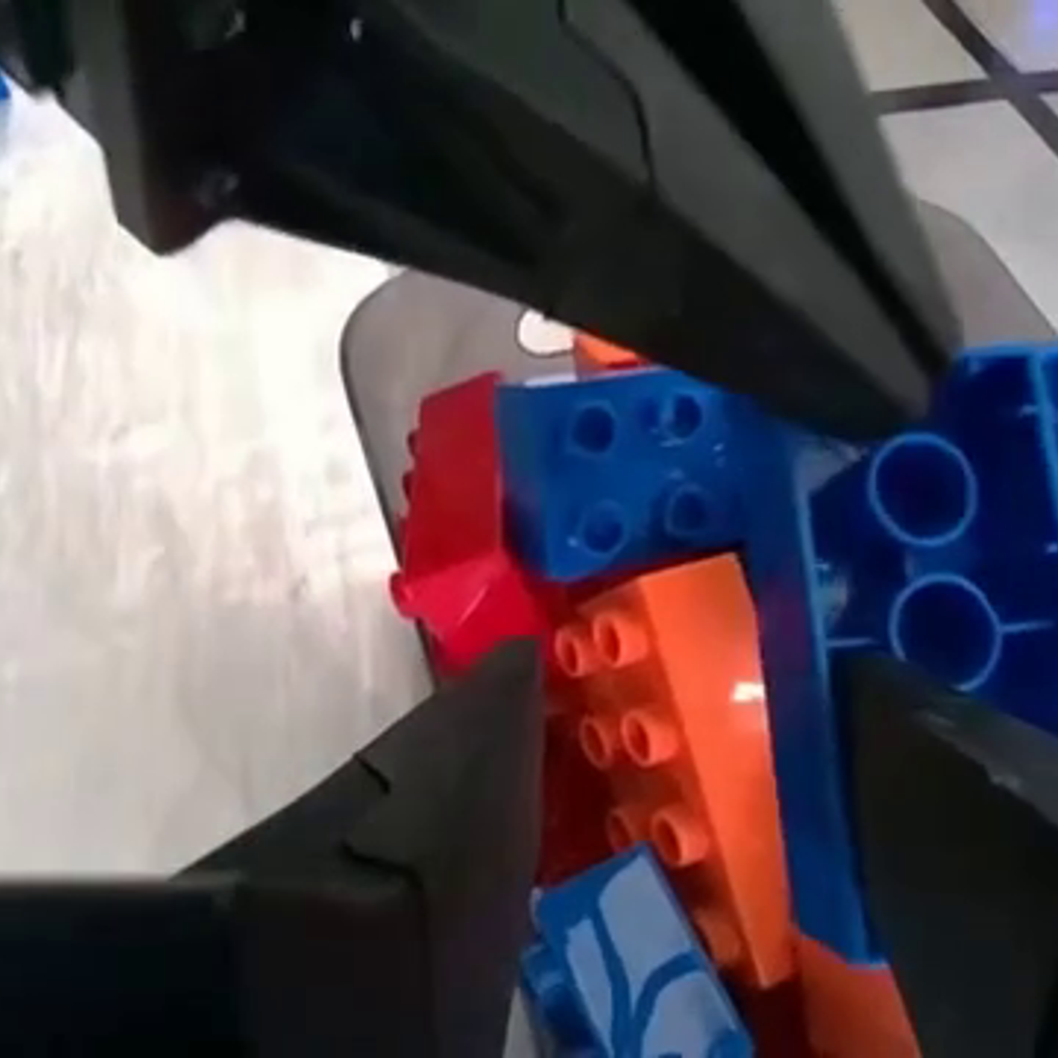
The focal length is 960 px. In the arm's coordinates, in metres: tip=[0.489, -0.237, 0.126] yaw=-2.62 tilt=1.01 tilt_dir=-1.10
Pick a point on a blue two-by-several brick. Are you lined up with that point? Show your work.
Blue two-by-several brick: pixel (912, 559)
Going straight down, the gripper lands at: (627, 834)
Gap right in the picture: about 0.027 m
Gap up in the picture: about 0.013 m
Picture right, in the arm's axes = (cos(yaw), sin(yaw)) = (cos(-2.62), sin(-2.62)) = (-0.867, -0.498)
Picture up, in the arm's axes = (-sin(yaw), cos(yaw)) = (0.498, -0.867)
Move = gap right * picture right + gap up * picture up = 0.027 * (-0.867, -0.498) + 0.013 * (0.498, -0.867) = (-0.017, -0.025) m
Goal = tip + move = (0.489, -0.237) + (-0.017, -0.025) = (0.472, -0.262) m
Distance to move = sqrt((-0.017)^2 + (-0.025)^2) = 0.030 m
Lined up (within 0.02 m)? 0.030 >= 0.02, so no
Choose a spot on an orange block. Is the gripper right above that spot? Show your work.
Orange block: pixel (656, 645)
Going straight down, the gripper lands at: (627, 834)
Gap right in the picture: about 0.003 m
Gap up in the picture: about 0.024 m
Picture right, in the arm's axes = (cos(yaw), sin(yaw)) = (cos(-2.62), sin(-2.62)) = (-0.867, -0.498)
Picture up, in the arm's axes = (-sin(yaw), cos(yaw)) = (0.498, -0.867)
Move = gap right * picture right + gap up * picture up = 0.003 * (-0.867, -0.498) + 0.024 * (0.498, -0.867) = (0.009, -0.022) m
Goal = tip + move = (0.489, -0.237) + (0.009, -0.022) = (0.498, -0.259) m
Distance to move = sqrt(0.009^2 + (-0.022)^2) = 0.024 m
Lined up (within 0.02 m)? 0.024 >= 0.02, so no
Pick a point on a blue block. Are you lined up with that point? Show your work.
Blue block: pixel (618, 439)
Going straight down, the gripper lands at: (627, 834)
Gap right in the picture: about -0.004 m
Gap up in the picture: about 0.052 m
Picture right, in the arm's axes = (cos(yaw), sin(yaw)) = (cos(-2.62), sin(-2.62)) = (-0.867, -0.498)
Picture up, in the arm's axes = (-sin(yaw), cos(yaw)) = (0.498, -0.867)
Move = gap right * picture right + gap up * picture up = -0.004 * (-0.867, -0.498) + 0.052 * (0.498, -0.867) = (0.029, -0.043) m
Goal = tip + move = (0.489, -0.237) + (0.029, -0.043) = (0.518, -0.280) m
Distance to move = sqrt(0.029^2 + (-0.043)^2) = 0.052 m
Lined up (within 0.02 m)? 0.052 >= 0.02, so no
